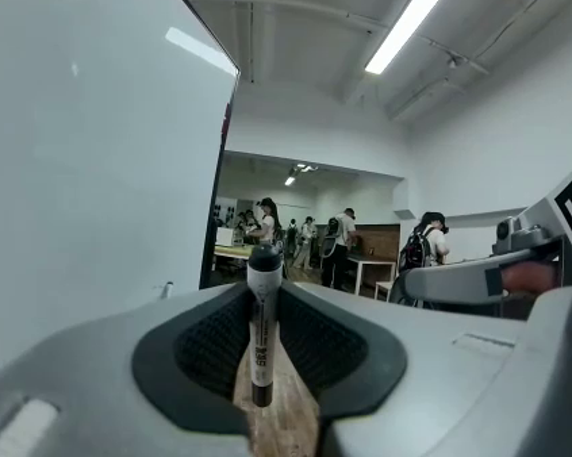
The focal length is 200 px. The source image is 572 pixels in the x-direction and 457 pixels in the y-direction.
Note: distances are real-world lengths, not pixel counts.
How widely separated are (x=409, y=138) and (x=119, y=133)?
394.4 centimetres

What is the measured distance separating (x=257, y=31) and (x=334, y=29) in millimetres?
928

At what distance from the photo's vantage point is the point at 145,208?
0.379 m

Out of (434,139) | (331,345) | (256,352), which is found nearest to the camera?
(331,345)

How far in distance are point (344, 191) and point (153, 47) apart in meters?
4.482

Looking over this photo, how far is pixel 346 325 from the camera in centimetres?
6.9

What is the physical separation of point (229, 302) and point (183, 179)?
1.550 feet

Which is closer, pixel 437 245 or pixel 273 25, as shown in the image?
pixel 273 25

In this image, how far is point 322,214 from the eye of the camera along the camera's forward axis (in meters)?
4.524

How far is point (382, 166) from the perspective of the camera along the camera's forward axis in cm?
302.5

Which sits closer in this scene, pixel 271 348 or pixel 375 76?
pixel 271 348

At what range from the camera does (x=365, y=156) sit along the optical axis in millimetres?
2974

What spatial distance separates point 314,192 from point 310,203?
25.6cm

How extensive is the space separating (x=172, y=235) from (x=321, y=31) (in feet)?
8.915

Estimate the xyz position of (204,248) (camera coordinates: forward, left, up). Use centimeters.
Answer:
(60.5, 24.7, -6.6)

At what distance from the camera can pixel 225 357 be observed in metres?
0.089

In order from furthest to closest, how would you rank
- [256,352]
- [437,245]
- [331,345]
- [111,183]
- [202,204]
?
[437,245]
[202,204]
[111,183]
[256,352]
[331,345]

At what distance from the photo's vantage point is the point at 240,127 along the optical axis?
269.0 centimetres

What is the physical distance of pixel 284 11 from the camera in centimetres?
145.9

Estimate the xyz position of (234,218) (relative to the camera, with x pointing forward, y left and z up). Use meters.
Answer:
(4.211, 1.075, 0.196)

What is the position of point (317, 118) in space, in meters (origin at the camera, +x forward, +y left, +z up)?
(2.822, -0.512, 1.663)

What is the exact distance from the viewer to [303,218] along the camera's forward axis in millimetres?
4490

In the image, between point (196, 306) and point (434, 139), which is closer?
point (196, 306)
